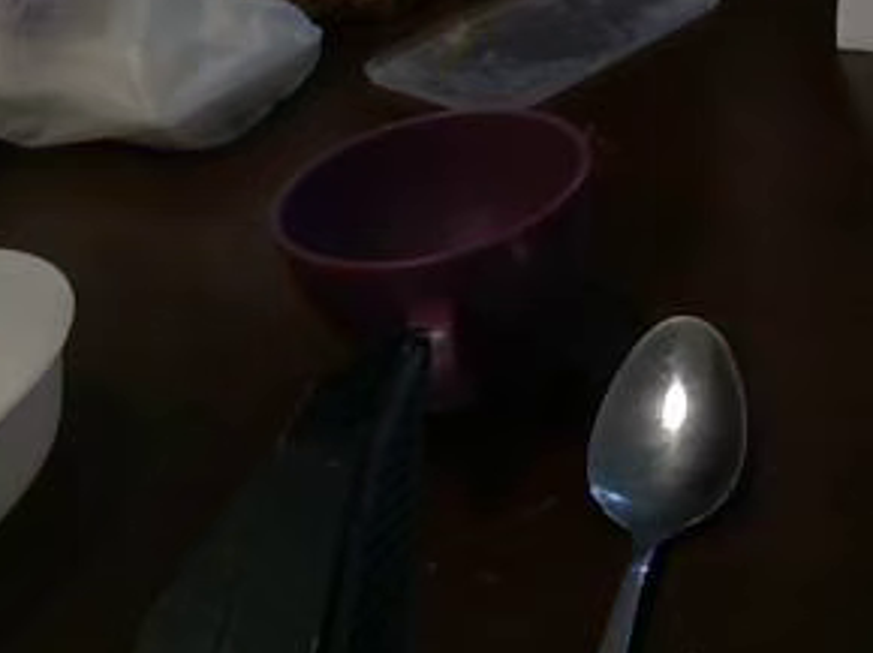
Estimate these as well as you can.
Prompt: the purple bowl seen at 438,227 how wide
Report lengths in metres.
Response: ~0.078 m.

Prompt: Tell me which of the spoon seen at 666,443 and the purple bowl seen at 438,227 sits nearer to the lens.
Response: The spoon.

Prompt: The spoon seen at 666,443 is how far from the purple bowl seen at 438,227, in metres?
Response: ~0.127 m.

